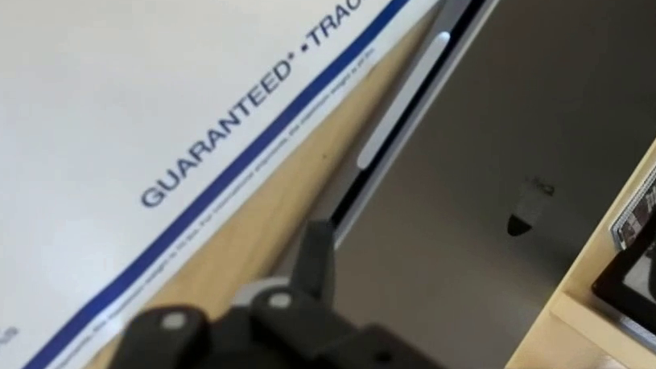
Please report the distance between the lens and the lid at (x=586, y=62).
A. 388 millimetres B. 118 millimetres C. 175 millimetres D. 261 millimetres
D.
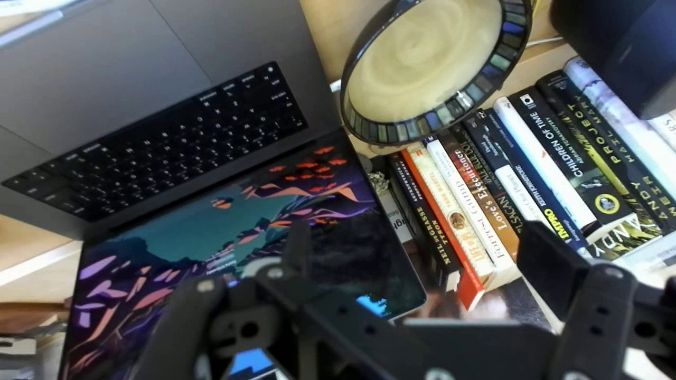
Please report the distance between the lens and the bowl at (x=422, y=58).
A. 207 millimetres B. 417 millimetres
B.
